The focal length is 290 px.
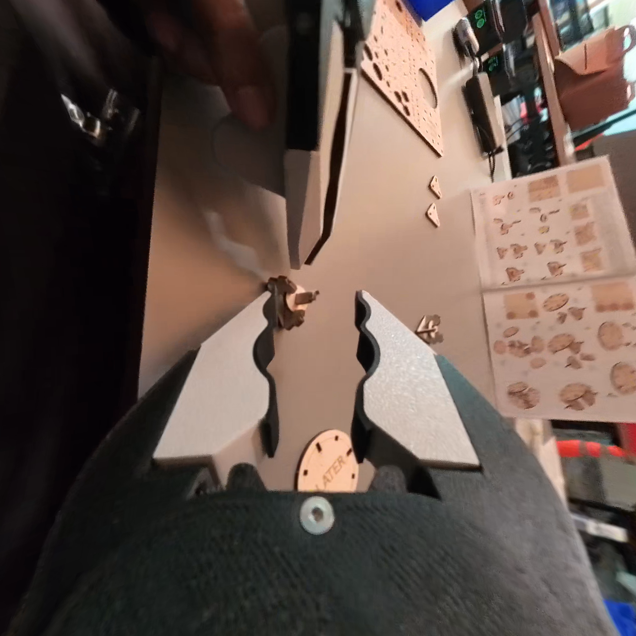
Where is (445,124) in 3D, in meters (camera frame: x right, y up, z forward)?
(0.192, 0.290, 0.427)

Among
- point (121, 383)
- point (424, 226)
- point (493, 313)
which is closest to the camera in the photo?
point (121, 383)

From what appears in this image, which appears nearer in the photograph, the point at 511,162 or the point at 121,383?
the point at 121,383

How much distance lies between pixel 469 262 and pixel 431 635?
0.445 meters

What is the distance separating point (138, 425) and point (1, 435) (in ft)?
0.235

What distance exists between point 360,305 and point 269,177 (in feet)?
0.249

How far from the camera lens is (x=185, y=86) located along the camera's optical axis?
154 millimetres

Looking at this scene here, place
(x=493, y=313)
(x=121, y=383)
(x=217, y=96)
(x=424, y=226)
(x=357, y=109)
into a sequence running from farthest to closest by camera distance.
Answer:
(x=493, y=313), (x=424, y=226), (x=357, y=109), (x=217, y=96), (x=121, y=383)

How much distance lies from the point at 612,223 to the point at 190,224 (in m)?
0.514

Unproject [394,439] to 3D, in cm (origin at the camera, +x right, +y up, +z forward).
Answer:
(1.8, -2.8, 6.7)

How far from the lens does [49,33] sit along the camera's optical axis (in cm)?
11.2

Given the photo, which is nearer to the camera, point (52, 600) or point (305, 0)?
point (52, 600)

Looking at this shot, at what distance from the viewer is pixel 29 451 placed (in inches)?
4.10

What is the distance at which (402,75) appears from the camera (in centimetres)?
34.0

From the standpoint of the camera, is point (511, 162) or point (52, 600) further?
point (511, 162)

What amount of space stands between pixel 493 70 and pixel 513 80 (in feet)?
0.162

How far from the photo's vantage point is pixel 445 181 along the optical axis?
1.293 ft

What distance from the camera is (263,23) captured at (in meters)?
0.111

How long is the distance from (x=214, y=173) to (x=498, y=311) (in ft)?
1.365

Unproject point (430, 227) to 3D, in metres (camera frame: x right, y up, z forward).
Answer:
(0.135, 0.109, 0.341)

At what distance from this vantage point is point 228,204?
0.162 m

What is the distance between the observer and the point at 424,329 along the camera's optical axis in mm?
283

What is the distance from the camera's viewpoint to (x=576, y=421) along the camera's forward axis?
160.9cm
